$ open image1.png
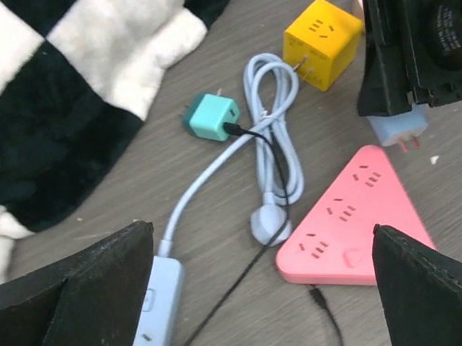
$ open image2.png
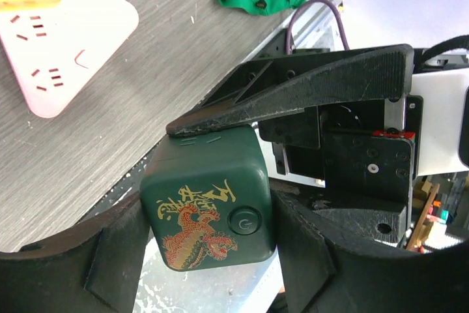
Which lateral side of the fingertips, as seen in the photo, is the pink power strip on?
left
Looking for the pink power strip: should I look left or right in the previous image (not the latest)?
right
